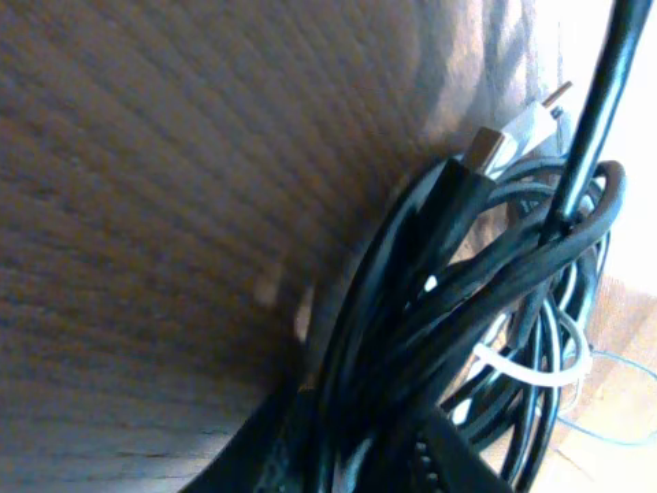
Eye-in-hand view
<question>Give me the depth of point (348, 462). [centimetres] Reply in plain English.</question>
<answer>Point (348, 462) appears at a camera distance of 7.9cm.</answer>
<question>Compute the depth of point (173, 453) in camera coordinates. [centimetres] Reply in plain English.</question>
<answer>Point (173, 453) sits 8.4cm from the camera.</answer>
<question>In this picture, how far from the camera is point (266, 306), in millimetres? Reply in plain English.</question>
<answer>The distance between the lens and point (266, 306) is 82mm.</answer>
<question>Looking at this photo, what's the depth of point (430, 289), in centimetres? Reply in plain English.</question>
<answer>The distance from the camera to point (430, 289) is 8.4cm.</answer>
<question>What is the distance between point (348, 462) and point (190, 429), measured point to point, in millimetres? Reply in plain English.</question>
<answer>The direct distance between point (348, 462) and point (190, 429) works out to 30mm.</answer>
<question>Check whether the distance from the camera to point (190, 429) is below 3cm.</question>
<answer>Nope</answer>
